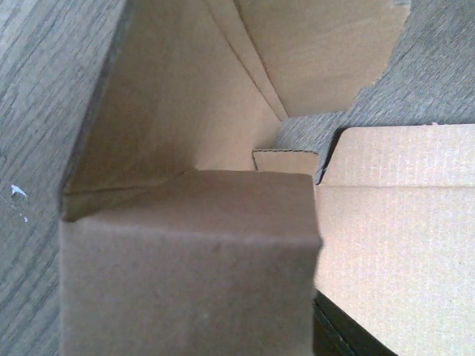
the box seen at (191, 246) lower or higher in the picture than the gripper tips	higher
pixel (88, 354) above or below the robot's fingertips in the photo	below
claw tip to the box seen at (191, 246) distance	5.7 cm
